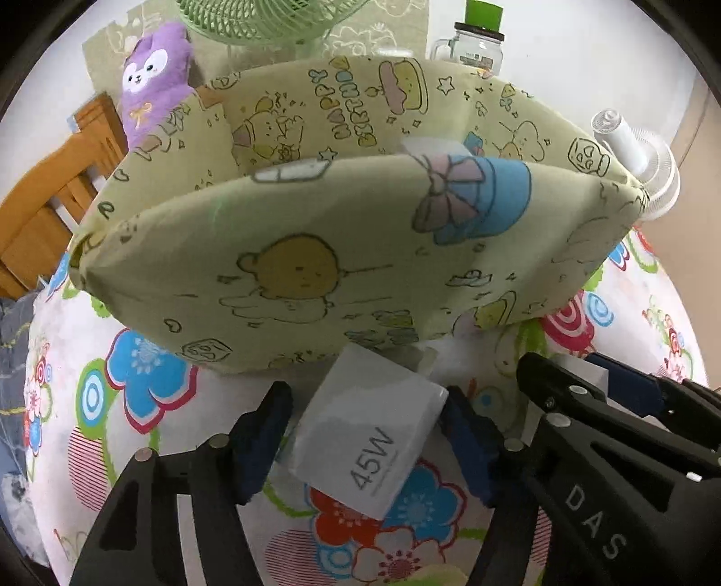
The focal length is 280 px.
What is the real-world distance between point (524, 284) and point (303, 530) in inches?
5.38

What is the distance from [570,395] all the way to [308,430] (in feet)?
0.296

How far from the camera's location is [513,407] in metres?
0.118

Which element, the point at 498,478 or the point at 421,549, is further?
the point at 421,549

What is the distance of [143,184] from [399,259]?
91mm

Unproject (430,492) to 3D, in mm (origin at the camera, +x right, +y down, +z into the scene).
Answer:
(29, 78, 101)

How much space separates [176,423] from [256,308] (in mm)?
100

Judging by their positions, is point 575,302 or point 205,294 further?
point 575,302

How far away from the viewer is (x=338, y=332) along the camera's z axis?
9.5 centimetres

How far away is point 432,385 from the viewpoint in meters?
0.099

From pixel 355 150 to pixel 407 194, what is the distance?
0.523 ft

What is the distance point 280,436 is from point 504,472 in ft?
0.266

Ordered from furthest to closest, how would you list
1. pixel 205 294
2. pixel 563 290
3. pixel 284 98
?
pixel 284 98 > pixel 563 290 > pixel 205 294

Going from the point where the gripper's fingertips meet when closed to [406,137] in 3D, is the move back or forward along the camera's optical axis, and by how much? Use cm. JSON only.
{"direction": "forward", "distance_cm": 3.7}

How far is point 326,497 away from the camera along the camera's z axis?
10.1 cm

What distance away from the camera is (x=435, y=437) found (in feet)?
0.371

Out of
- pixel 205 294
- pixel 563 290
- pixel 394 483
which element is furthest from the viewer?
pixel 563 290

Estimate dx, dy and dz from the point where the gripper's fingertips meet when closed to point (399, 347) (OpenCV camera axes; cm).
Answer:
(1.7, -1.9, 0.1)

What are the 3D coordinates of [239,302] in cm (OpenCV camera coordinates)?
(-3.1, -0.3, 6.4)

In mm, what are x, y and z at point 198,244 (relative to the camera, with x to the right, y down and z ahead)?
(-30, -13, 43)

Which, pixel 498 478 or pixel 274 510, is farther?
pixel 274 510

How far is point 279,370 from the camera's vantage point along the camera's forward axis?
12.7 centimetres

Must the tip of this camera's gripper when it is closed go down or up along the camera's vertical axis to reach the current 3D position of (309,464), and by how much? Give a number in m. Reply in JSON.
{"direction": "down", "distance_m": 0.018}

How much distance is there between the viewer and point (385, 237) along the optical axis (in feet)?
0.174

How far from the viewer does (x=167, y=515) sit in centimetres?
4.9

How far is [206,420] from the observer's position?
0.373 ft

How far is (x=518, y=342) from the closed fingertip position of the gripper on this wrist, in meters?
0.087
